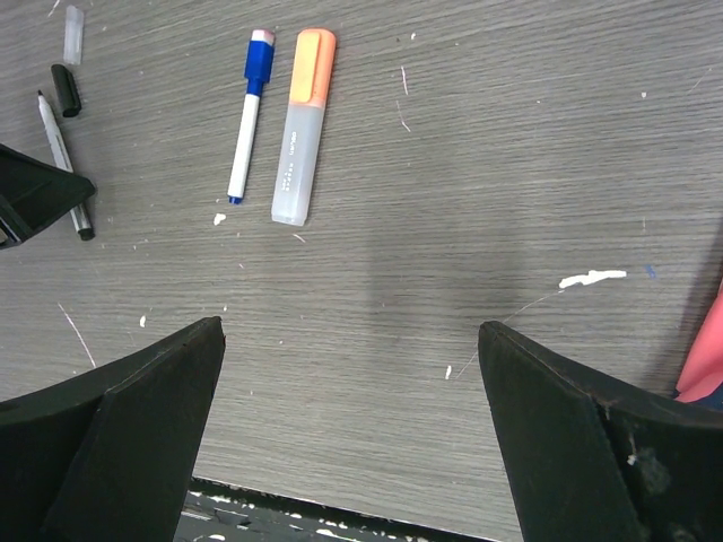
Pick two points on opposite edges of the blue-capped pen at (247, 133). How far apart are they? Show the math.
Actual size ≈ 11.0 cm
Edges: (237, 203), (264, 30)
Apparent size = √((264 - 237)² + (203 - 30)²) = 175 px
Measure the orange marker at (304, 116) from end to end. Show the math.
Actual size ≈ 11.5 cm
Edges: (288, 223), (318, 29)
Apparent size = √((318 - 288)² + (223 - 29)²) = 196 px
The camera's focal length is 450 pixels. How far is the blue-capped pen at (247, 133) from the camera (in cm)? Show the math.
Distance = focal length × actual size / apparent size = 450 × 11.0 / 175 = 28.3 cm
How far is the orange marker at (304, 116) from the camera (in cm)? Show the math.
Distance = focal length × actual size / apparent size = 450 × 11.5 / 196 = 26.4 cm
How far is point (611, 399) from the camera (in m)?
0.080
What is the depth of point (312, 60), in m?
0.259
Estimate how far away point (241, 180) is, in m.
0.293
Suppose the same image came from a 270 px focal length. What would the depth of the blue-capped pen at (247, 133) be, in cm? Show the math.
Distance = focal length × actual size / apparent size = 270 × 11.0 / 175 = 17.0 cm
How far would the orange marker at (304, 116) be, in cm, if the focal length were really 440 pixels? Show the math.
Distance = focal length × actual size / apparent size = 440 × 11.5 / 196 = 25.8 cm
